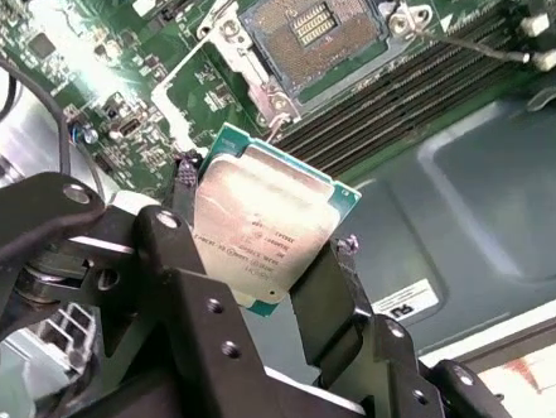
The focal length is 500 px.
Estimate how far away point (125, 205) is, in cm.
12.4
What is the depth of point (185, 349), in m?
0.079
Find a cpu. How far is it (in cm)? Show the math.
Location: (266, 219)
Edges: (196, 193), (315, 256)
Apparent size = √((315 - 196)² + (256 - 193)²) = 135 px
Physical size ≈ 4.2 cm
Depth = focal length · physical size / apparent size = 500 · 4.2 / 135 = 15.6 cm
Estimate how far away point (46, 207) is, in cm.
9.7
